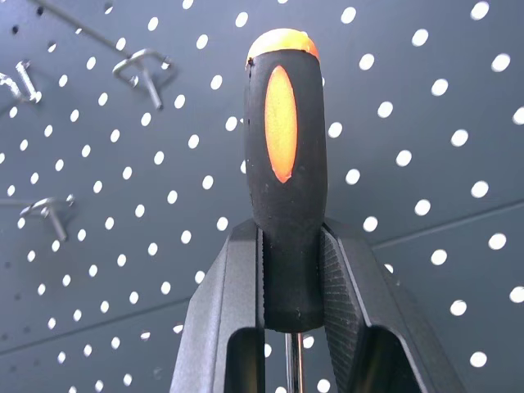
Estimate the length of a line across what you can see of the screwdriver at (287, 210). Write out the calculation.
Real size ≈ 1.9 cm
Endpoints: (253, 212), (324, 209)
Apparent size = √((324 − 253)² + (212 − 209)²) = 71 px
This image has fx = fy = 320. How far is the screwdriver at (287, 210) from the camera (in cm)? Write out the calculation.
Depth = focal length × real size ÷ apparent size = 320 × 1.9 ÷ 71 = 8.6 cm
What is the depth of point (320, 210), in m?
0.085
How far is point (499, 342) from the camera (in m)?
0.137
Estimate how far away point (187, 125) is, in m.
0.174
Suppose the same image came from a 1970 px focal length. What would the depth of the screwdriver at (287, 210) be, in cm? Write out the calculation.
Depth = focal length × real size ÷ apparent size = 1970 × 1.9 ÷ 71 = 52.7 cm
